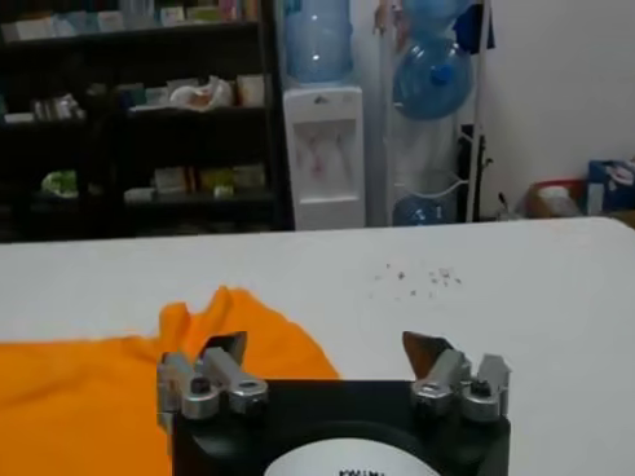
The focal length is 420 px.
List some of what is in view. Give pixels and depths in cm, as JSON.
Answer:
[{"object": "shirt", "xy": [56, 380], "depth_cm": 39.8}]

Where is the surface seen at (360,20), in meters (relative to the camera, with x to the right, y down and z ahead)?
(0.175, -0.902, 1.756)

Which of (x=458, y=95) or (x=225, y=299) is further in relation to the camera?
(x=458, y=95)

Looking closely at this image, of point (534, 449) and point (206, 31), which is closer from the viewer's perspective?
point (534, 449)

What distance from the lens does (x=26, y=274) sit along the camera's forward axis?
0.608 metres

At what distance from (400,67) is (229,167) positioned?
0.876m

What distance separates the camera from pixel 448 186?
2.045 m

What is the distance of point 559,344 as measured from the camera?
15.84 inches

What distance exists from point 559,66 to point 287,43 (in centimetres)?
118.4

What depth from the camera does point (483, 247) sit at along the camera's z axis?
22.95 inches

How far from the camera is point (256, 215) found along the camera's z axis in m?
2.119

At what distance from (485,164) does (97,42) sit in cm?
175.4

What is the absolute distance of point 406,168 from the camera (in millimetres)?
2050

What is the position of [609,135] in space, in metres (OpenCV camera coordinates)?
(1.338, -0.471, 1.964)

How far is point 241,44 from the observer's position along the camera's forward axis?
1.843m

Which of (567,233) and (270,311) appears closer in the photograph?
(270,311)

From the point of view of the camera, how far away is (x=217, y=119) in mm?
1932

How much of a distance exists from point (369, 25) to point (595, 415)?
1774mm
